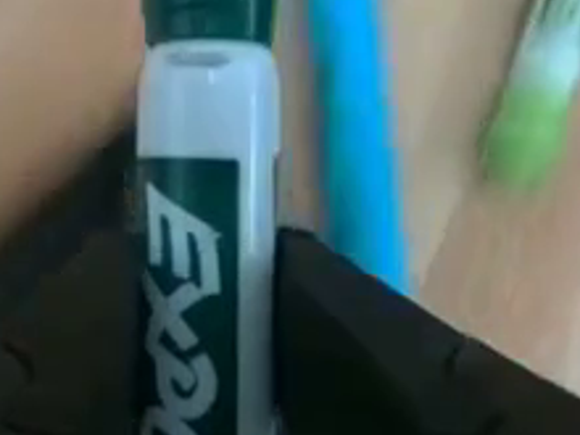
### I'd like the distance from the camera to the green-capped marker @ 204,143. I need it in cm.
9.2

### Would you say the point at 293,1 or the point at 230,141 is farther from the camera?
point at 293,1

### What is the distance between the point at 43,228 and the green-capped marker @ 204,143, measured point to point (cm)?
10.7

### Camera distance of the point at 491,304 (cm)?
24.6

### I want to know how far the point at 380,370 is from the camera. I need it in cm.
7.4

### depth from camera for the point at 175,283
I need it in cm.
9.3

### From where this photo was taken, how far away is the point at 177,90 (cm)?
9.2

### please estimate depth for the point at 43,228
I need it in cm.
18.8

